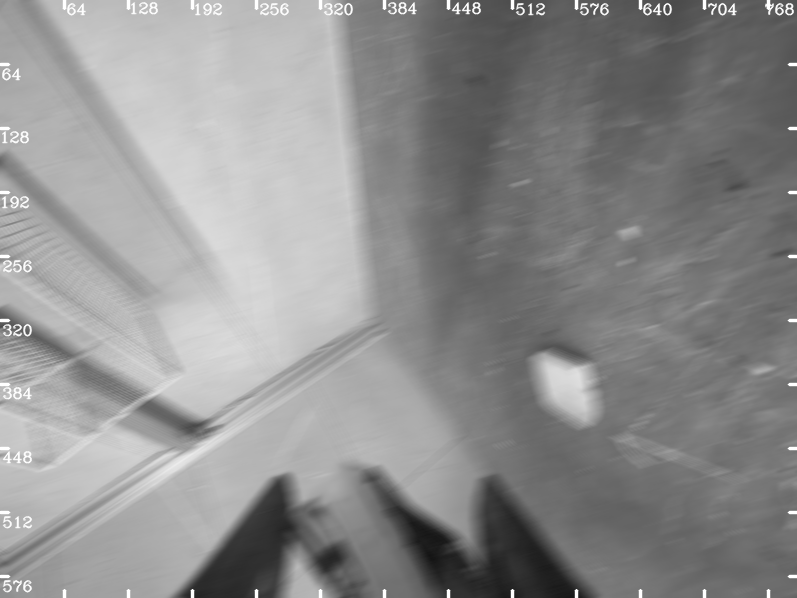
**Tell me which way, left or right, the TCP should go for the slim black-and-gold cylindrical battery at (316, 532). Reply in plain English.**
Left, judging by the image.

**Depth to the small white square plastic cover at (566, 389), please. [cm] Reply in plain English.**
It's 25.8 centimetres away.

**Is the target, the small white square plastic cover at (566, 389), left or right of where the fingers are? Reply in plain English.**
Looks like right.

